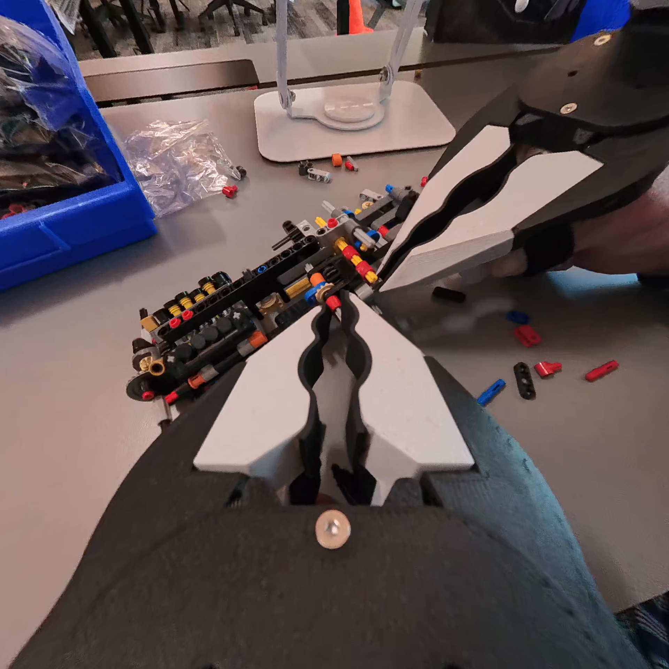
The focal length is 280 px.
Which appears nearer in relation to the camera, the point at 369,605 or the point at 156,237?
the point at 369,605

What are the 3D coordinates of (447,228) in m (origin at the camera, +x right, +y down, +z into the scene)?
(0.055, -0.052, 0.136)

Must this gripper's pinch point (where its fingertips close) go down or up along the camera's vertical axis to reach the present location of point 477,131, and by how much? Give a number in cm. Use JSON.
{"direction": "up", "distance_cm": 9.3}

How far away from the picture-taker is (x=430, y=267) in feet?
0.457

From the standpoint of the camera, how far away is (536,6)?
17.06 inches

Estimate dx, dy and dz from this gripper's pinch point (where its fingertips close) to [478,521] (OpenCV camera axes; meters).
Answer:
(0.027, 0.051, -0.098)

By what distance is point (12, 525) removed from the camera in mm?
142

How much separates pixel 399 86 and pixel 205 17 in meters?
4.072

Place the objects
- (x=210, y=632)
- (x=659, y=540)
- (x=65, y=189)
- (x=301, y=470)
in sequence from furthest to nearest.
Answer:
(x=65, y=189)
(x=659, y=540)
(x=301, y=470)
(x=210, y=632)

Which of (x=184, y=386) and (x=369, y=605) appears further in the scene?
(x=184, y=386)

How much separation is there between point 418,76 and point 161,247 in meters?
0.437

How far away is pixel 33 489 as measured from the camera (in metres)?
0.150

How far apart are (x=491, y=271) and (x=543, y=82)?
0.091m

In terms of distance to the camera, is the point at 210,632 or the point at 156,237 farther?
the point at 156,237

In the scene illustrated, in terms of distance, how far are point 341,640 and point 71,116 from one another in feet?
1.029

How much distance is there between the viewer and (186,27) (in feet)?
8.999

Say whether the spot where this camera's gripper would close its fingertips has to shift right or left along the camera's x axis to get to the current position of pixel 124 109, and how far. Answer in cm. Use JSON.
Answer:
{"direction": "left", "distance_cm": 27.1}

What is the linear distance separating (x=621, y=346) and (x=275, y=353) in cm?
23.4

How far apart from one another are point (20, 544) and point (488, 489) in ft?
0.702

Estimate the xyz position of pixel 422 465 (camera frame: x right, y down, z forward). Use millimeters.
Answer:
(20, 29, 63)

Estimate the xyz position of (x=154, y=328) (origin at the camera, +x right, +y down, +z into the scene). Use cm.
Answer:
(-10.2, -0.3, 15.9)

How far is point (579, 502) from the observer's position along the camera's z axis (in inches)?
5.74

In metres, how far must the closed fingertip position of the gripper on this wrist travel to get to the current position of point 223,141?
0.297

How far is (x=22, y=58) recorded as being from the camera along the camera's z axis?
174 millimetres

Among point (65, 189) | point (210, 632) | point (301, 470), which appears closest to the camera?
point (210, 632)

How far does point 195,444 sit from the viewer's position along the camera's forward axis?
6.8 centimetres

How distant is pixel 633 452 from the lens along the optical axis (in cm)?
15.7
